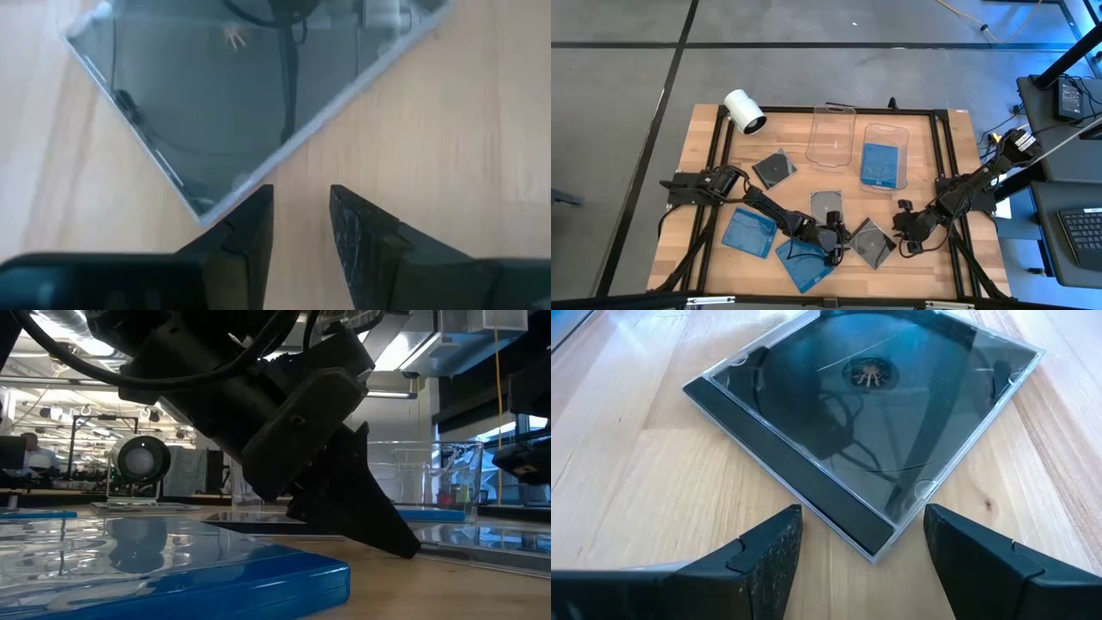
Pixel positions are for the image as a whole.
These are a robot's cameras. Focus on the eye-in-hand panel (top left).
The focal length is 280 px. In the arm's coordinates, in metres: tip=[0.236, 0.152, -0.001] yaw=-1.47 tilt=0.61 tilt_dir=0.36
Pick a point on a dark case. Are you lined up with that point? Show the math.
Dark case: pixel (202, 214)
Spot straight below the gripper: (304, 205)
Gap right in the image ≈ -0.045 m
Gap up in the image ≈ -0.005 m
Image right, in the arm's axes = (cos(yaw), sin(yaw)) = (cos(-1.47), sin(-1.47)) = (0.101, -0.995)
Image up, in the arm's axes = (-sin(yaw), cos(yaw)) = (0.995, 0.101)
Move = gap right * image right + gap up * image up = -0.045 * (0.101, -0.995) + (-0.005) * (0.995, 0.101) = (-0.010, 0.044) m
Target = tip + move = (0.236, 0.152) + (-0.010, 0.044) = (0.226, 0.196) m
Length of the move = sqrt((-0.010)^2 + 0.044^2) = 0.045 m
Lined up (within 0.02 m)? 0.045 >= 0.02, so no
